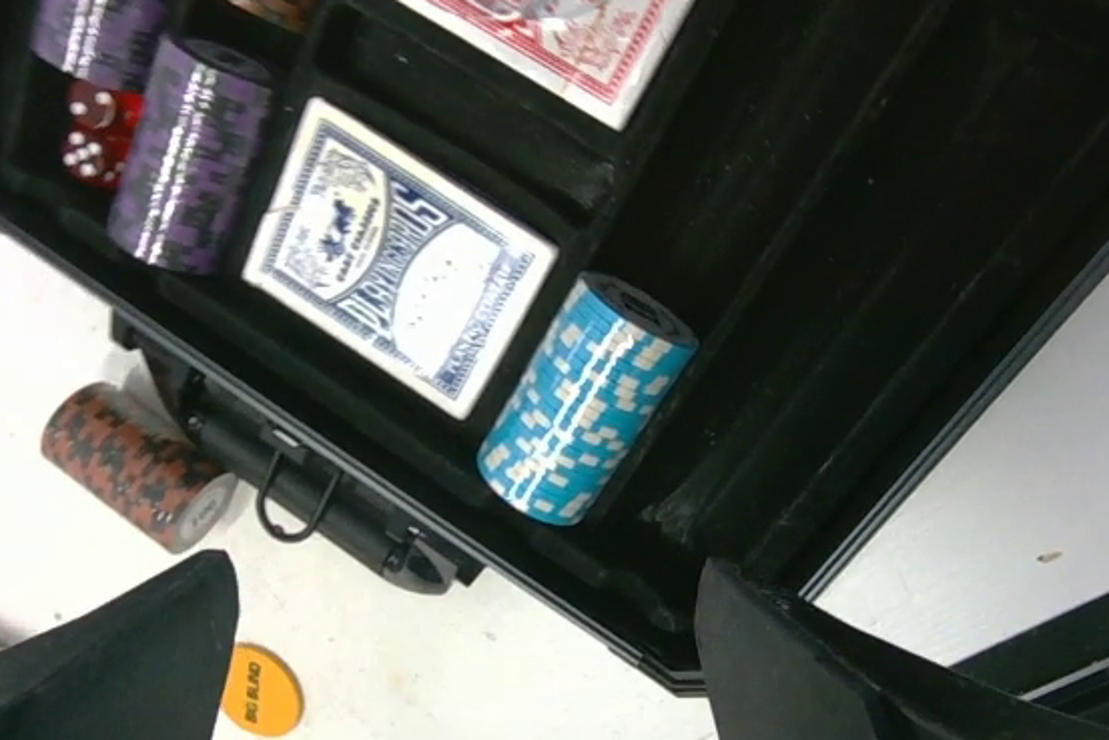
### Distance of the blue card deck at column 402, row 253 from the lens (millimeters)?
around 271 mm

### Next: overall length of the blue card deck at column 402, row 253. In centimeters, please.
around 9.0 cm

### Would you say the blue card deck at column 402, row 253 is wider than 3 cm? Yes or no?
yes

